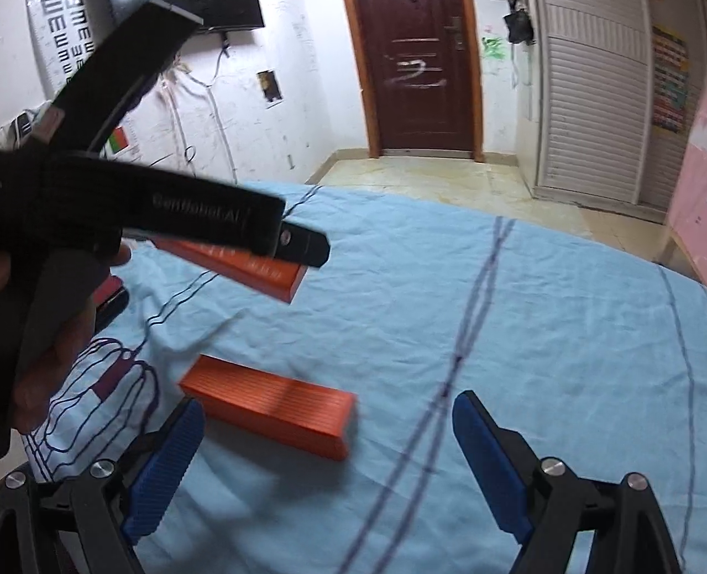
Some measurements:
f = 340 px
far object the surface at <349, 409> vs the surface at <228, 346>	the surface at <228, 346>
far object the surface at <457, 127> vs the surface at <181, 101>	the surface at <457, 127>
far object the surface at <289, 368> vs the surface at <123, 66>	the surface at <289, 368>
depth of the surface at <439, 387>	16.8 cm
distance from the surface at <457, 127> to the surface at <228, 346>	261.2 cm
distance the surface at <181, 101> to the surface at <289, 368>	130.1 cm
